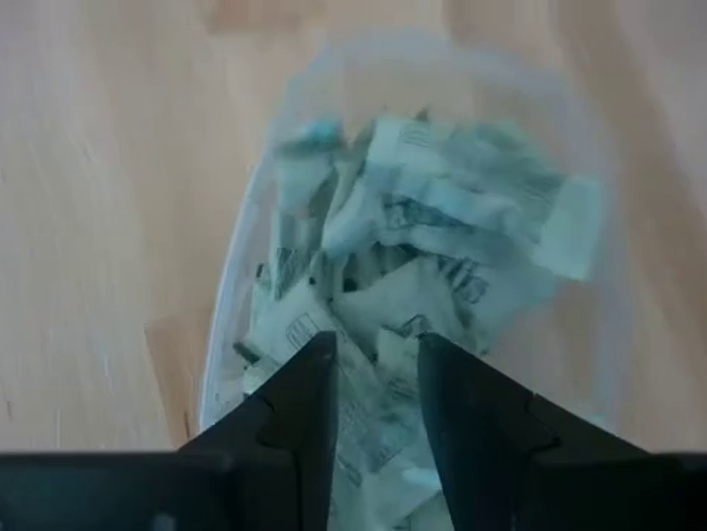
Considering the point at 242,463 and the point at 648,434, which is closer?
the point at 242,463

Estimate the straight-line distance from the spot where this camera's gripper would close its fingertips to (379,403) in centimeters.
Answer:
1.3

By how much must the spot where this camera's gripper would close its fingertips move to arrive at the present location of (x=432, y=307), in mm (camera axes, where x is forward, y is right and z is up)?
(6, 13, 10)

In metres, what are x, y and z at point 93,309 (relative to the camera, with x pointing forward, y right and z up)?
(0.141, -0.079, -0.013)

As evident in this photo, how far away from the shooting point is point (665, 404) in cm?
17.5

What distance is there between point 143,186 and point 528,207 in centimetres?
11.5

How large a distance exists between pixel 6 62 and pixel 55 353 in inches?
3.70

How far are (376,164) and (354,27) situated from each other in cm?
9.3

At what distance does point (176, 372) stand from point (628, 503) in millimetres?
129

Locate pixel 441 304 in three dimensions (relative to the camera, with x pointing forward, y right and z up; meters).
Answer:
(0.116, 0.021, -0.009)

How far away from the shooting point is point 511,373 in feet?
0.541

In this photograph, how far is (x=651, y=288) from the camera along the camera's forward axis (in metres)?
0.182

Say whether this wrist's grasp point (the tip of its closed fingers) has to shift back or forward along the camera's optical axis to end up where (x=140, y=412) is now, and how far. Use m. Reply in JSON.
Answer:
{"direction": "forward", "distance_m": 0.030}

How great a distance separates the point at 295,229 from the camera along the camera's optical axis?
0.118 meters

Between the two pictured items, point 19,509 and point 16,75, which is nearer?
point 19,509

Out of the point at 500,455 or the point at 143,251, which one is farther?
the point at 143,251

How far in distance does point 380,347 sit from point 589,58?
0.156 metres

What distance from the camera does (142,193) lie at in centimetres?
15.0

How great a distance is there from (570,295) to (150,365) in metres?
0.145

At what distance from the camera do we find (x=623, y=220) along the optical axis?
0.604ft

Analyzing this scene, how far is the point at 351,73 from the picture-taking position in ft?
0.562

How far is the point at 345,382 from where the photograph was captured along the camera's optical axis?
0.365 ft

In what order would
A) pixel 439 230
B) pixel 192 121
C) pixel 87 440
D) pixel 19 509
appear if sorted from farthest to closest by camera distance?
pixel 192 121, pixel 87 440, pixel 439 230, pixel 19 509

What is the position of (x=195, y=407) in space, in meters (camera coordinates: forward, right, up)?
(0.143, -0.048, -0.043)

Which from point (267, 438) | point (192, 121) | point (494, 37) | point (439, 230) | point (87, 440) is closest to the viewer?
point (267, 438)

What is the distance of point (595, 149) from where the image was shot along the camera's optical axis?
0.613 feet

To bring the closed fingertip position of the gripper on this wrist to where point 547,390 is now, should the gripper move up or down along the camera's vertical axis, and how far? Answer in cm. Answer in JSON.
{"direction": "down", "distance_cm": 2.3}
